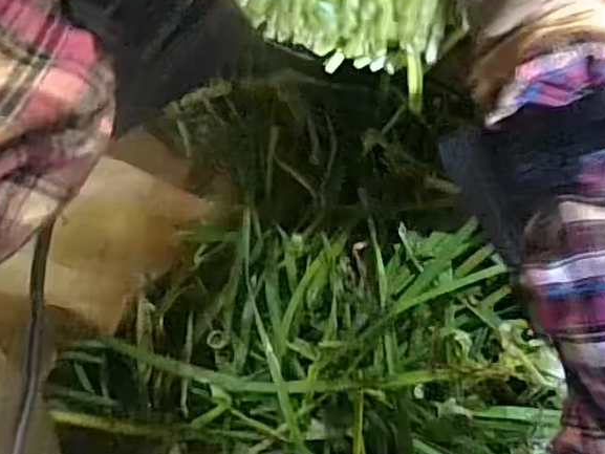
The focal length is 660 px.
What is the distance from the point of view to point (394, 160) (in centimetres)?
42.8

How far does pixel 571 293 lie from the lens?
0.233 meters

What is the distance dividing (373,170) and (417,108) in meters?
0.097

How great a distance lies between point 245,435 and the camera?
0.418m

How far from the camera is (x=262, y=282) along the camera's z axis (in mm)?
441

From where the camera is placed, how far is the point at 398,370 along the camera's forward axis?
0.396 meters

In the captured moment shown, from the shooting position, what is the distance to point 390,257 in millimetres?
418

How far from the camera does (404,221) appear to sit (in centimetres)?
42.0

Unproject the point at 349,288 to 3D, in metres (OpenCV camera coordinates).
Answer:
(0.033, 0.038, 0.421)

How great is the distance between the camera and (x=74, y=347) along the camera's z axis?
1.462 ft

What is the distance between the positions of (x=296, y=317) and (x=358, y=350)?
0.156ft

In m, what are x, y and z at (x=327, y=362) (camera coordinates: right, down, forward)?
(0.019, 0.081, 0.408)

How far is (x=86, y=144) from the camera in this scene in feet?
0.644

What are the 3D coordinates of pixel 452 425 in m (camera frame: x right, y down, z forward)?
(0.089, 0.114, 0.379)
